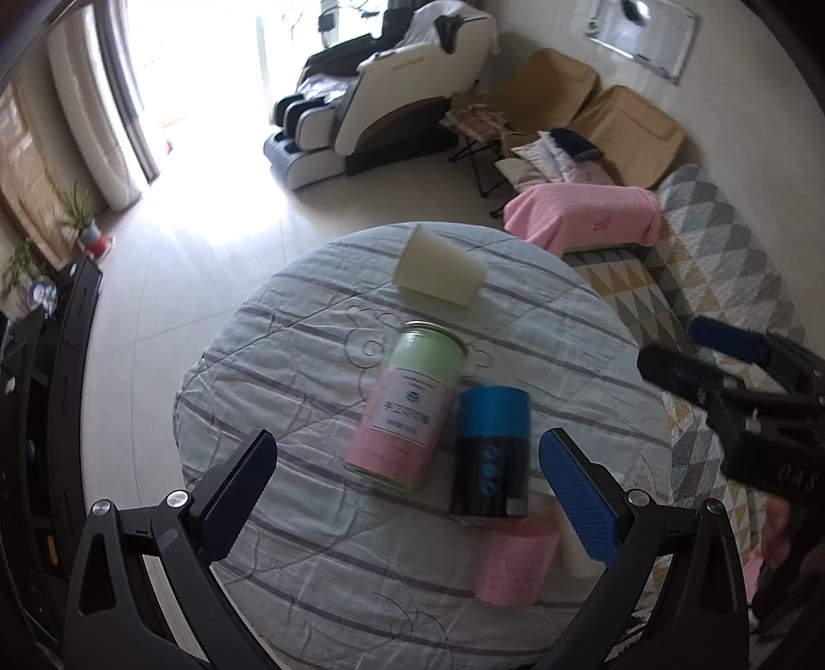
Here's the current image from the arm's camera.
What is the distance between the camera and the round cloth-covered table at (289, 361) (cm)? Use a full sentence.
From where the picture was taken, the round cloth-covered table at (289, 361) is about 30.7 cm away.
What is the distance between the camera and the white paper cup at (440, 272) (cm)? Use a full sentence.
From where the picture was taken, the white paper cup at (440, 272) is about 31.3 cm away.
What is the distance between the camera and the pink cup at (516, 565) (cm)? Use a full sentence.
From where the picture was taken, the pink cup at (516, 565) is about 18.6 cm away.
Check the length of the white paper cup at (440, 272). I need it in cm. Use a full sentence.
The estimated length of the white paper cup at (440, 272) is 8.8 cm.
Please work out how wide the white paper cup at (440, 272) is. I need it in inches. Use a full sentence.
The white paper cup at (440, 272) is approximately 2.4 in in width.
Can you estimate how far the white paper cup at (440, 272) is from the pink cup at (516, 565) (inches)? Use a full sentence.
Going straight from the pink cup at (516, 565) to the white paper cup at (440, 272) covers 10.8 in.
